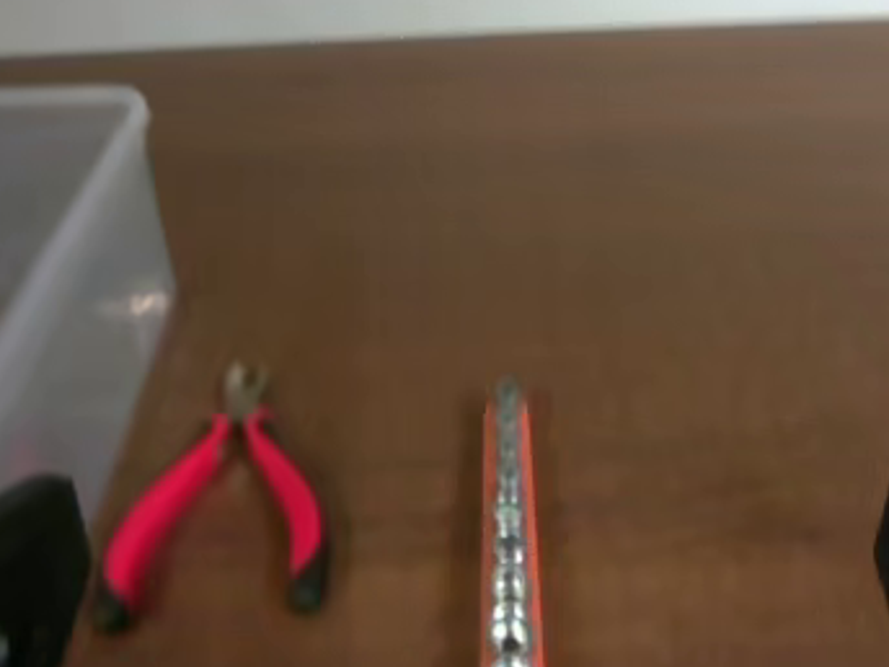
Prompt: Which lateral side of the pliers at (241, 422), as seen in the photo, are the fingertips on?
Response: Right

Prompt: i'm wondering: would 3 in forward take the fingertips past the pliers at (241, 422)?
Response: Nope

